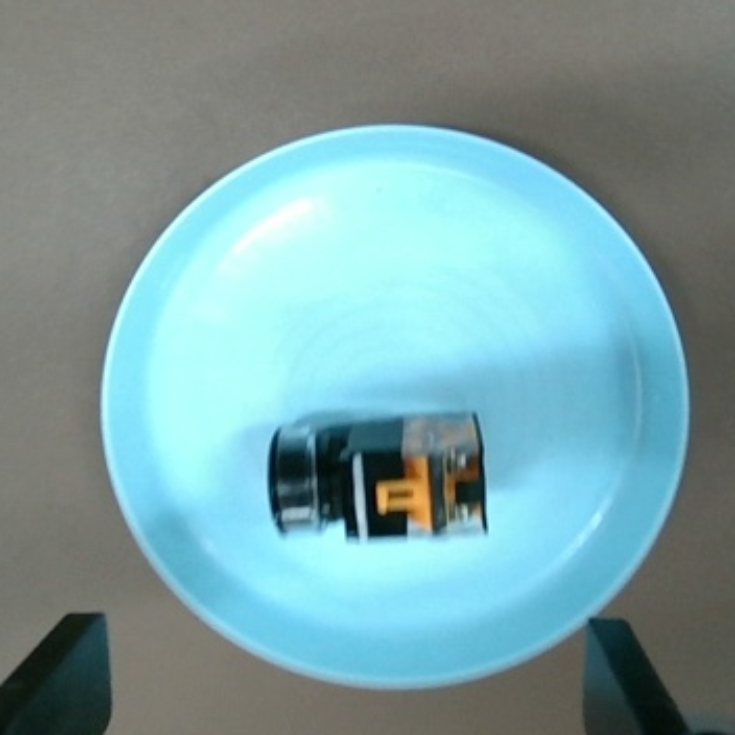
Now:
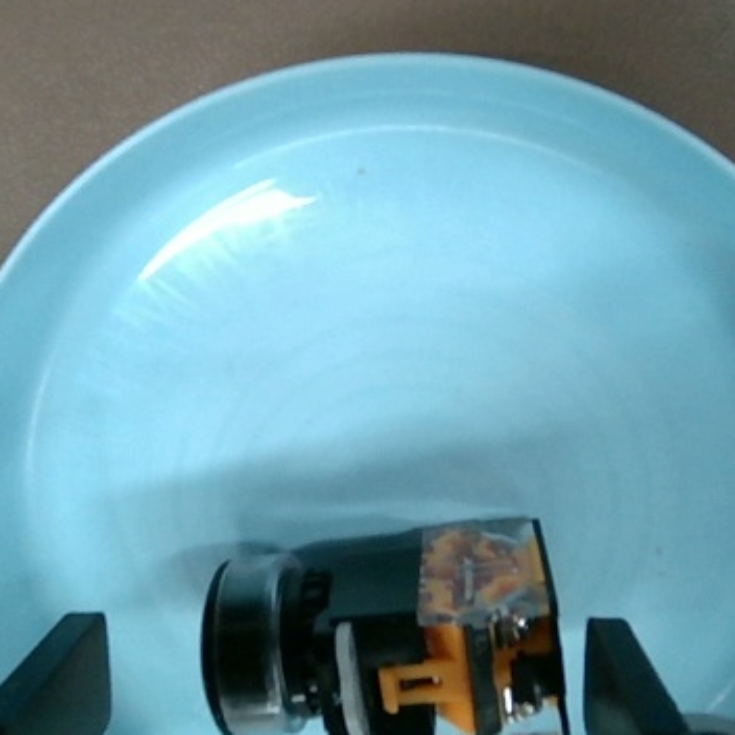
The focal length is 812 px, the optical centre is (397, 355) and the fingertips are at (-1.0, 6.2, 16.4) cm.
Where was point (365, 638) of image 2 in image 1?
[369, 464]
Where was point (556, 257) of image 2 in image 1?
[494, 250]
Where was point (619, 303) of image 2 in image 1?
[531, 281]
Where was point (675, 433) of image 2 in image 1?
[562, 365]
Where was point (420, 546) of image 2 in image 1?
[402, 423]
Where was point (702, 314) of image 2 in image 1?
[580, 291]
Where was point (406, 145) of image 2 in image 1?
[406, 176]
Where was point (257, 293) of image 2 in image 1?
[308, 262]
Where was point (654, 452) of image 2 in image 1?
[549, 376]
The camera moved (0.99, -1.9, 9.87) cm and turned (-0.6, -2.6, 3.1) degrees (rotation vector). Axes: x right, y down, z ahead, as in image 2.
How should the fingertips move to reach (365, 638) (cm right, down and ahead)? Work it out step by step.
Match in image 1: (369, 464)
Lens distortion: small
With the camera's turn undone = (369, 464) rotated by (0.6, 2.6, -3.1) degrees = (412, 456)
Disparity in y = 456 − 638 = -182 px
Pixels from centre = 456 − 355 = 101 px
Depth = (focal length × move down − pixels from centre × move ahead) / disparity = (812 × (-1.9) − 101 × 9.87) / (-182) = (-1542.8 − 996.87) / (-182) = -2539.67 / (-182) = 14.0 cm
Right of the camera = (x − centre x) × depth / focal length = (365 − 397) × 14.0 / 812 = -0.6 cm
Down from the camera = (y − centre y) × depth / focal length = (638 − 355) × 14.0 / 812 = 4.9 cm
From the fingertips = (right, down, depth) − fingertips = (-0.6, 4.9, 14.0) − (-1.0, 6.2, 16.4) = (0.4, -1.3, -2.4) cm
Would the fingertips close on that exact spot? maybe
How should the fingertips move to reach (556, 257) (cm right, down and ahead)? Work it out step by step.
Match in image 1: (494, 250)
Lens distortion: small
With the camera's turn undone = (494, 250) rotated by (0.6, 2.6, -3.1) degrees = (526, 235)
Disparity in x = 526 − 556 = -30 px
Pixels from centre = 526 − 397 = 129 px
Depth = (focal length × move right − pixels from centre × move ahead) / disparity = (812 × 0.99 − 129 × 9.87) / (-30) = (803.88 − 1273.23) / (-30) = -469.35 / (-30) = 15.6 cm
Right of the camera = (x − centre x) × depth / focal length = (556 − 397) × 15.6 / 812 = 3.1 cm
Down from the camera = (y − centre y) × depth / focal length = (257 − 355) × 15.6 / 812 = -1.9 cm
From the fingertips = (right, down, depth) − fingertips = (3.1, -1.9, 15.6) − (-1.0, 6.2, 16.4) = (4.1, -8.1, -0.8) cm
Would the fingertips close on that exact spot? no
